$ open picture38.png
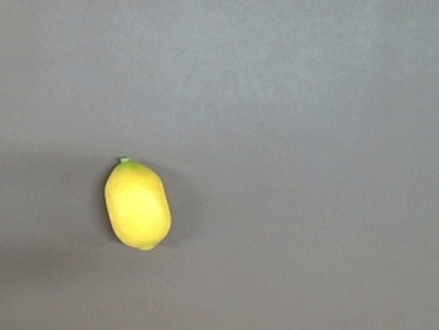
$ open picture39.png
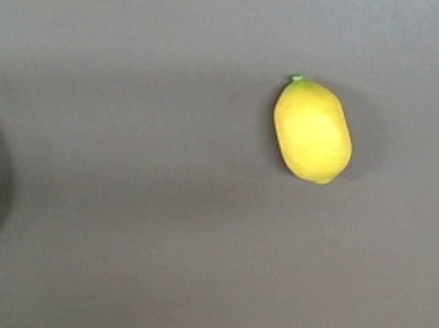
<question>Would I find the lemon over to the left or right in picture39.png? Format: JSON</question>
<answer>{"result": "right"}</answer>
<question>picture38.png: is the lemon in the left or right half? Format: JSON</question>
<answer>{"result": "left"}</answer>
